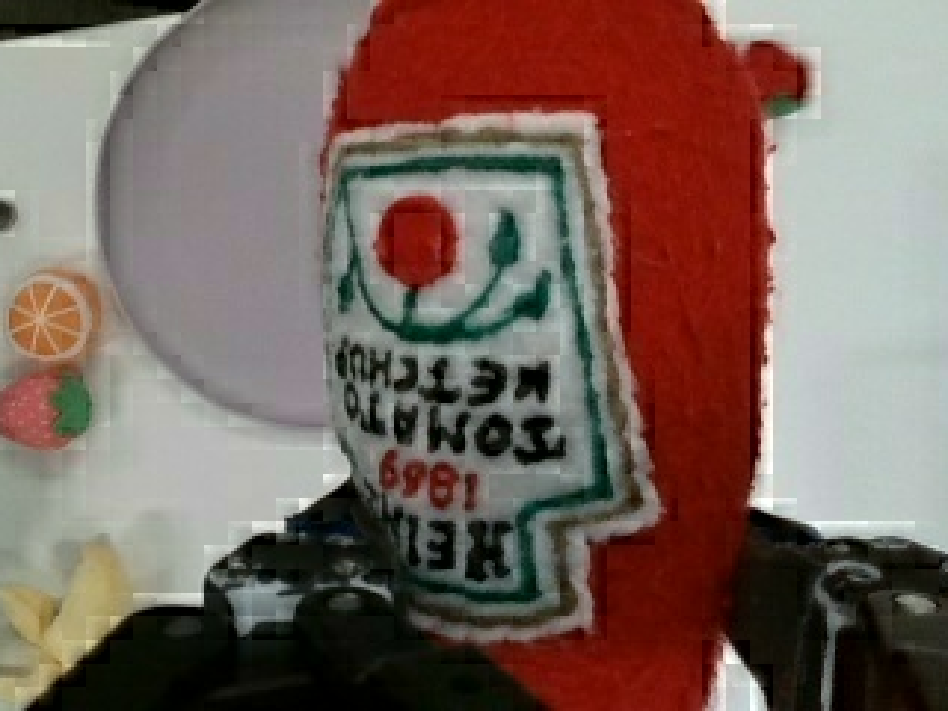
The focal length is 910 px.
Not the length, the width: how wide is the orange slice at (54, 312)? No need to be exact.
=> 4 centimeters
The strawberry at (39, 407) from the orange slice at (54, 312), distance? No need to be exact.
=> 5 centimeters
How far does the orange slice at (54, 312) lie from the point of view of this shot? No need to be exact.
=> 47 centimeters
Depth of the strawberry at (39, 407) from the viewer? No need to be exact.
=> 46 centimeters
